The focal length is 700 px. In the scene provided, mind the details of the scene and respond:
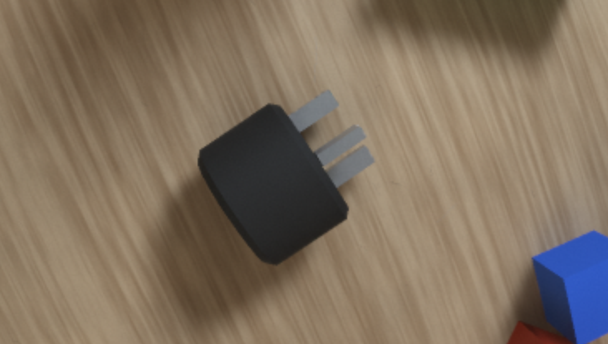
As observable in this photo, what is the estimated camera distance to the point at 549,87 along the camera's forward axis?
0.806 feet

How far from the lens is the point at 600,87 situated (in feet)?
0.814

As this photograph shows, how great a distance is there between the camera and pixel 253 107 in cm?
23.6

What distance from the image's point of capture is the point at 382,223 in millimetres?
247

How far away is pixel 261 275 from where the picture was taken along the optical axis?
0.245 metres

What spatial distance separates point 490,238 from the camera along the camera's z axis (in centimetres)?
25.2
